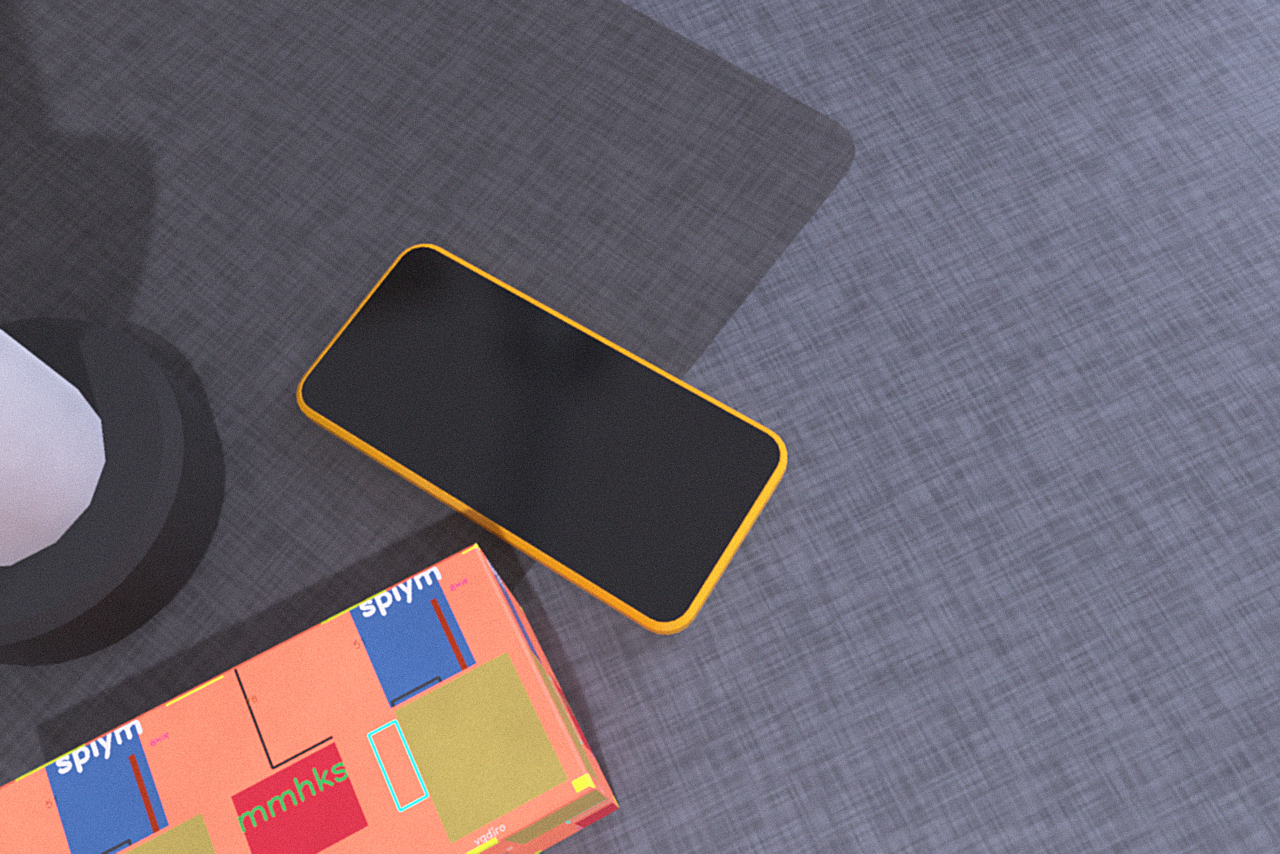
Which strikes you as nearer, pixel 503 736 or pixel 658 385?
pixel 503 736

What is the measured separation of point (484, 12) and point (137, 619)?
23.8cm

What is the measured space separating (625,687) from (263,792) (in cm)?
10.6

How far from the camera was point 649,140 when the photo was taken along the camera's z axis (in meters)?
0.39

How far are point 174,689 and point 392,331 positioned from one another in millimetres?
122

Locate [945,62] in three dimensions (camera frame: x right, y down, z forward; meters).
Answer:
(0.104, -0.125, 0.392)

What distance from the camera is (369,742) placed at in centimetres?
25.0

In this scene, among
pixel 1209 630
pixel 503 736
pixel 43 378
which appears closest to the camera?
pixel 503 736

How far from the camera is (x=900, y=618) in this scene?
0.32m

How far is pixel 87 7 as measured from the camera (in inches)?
16.74

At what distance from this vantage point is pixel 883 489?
0.34 meters

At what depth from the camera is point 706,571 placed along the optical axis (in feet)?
1.06

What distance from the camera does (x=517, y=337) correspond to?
35.4cm

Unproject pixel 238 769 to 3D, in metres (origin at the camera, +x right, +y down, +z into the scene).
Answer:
(-0.087, 0.075, 0.250)

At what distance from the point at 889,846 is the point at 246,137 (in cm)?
30.8

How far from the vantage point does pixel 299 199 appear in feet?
1.27
